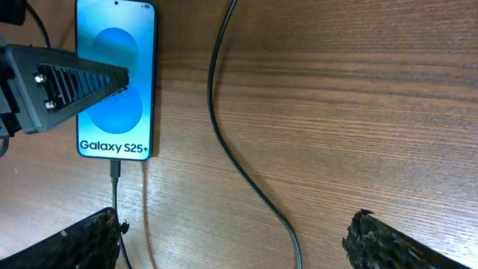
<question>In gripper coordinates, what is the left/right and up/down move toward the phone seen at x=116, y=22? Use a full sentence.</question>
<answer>It's 122 mm to the left and 72 mm up in the gripper's frame.</answer>
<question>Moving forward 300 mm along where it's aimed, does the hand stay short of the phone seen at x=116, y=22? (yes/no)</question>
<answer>No.</answer>
